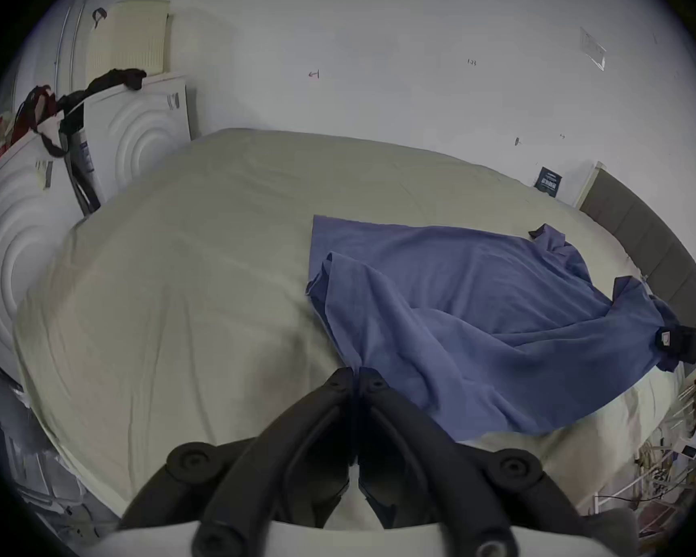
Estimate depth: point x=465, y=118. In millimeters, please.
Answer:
777 millimeters
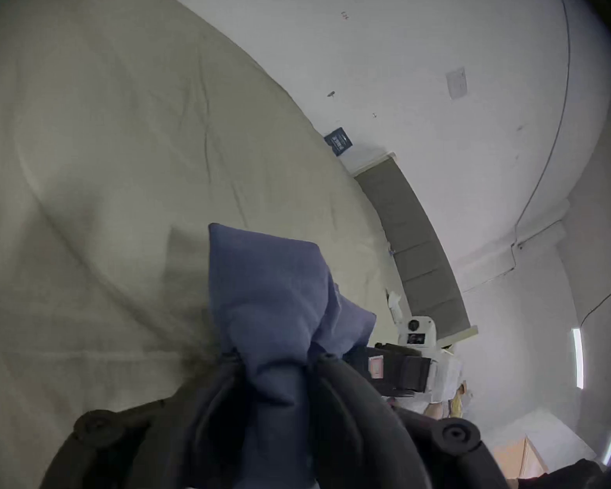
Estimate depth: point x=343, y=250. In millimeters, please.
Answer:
499 millimeters
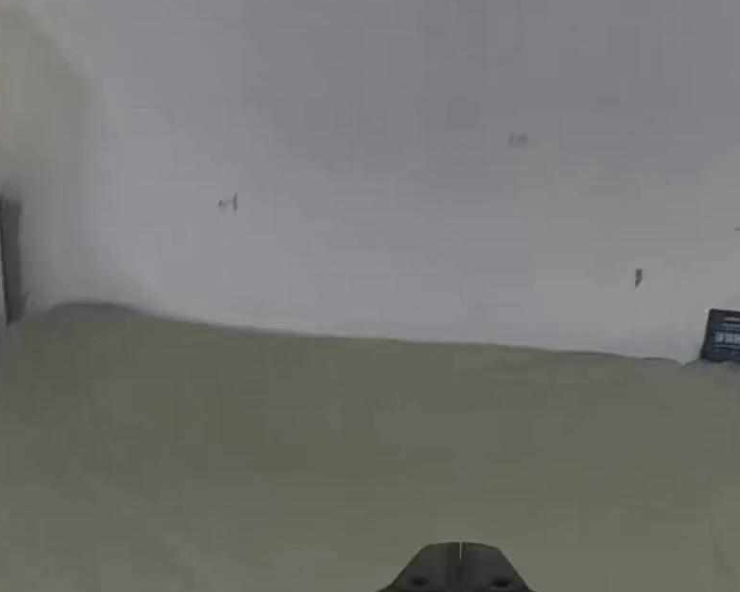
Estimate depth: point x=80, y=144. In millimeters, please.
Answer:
1254 millimeters
